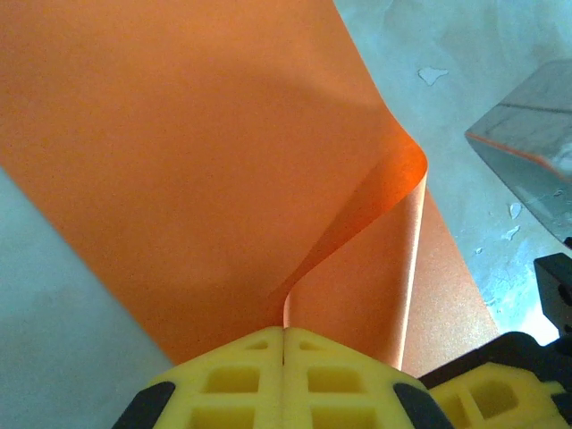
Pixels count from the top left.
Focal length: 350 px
1. How much further away from here is the surface at column 475, row 307 than the surface at column 550, row 200? Answer in a sentence.
The surface at column 475, row 307 sits 65 millimetres further back.
2. What's the front-to-back distance from the surface at column 158, row 322 to the surface at column 424, row 195, relative to the camera? Tell me briefly.
43 millimetres more distance.
3. What's the z-distance of the surface at column 100, row 356 from the camera? Tell me briefly.
Close to 76 millimetres.
4. Depth of the surface at column 213, row 193 from the viewer? Answer in a sentence.
I'd estimate 88 millimetres.
5. Distance of the surface at column 160, row 332 from camera < 40 millimetres?
no
6. How far apart, point to point, are the surface at column 160, row 332 and the surface at column 550, row 200? Tell me briefly.
Close to 91 millimetres.
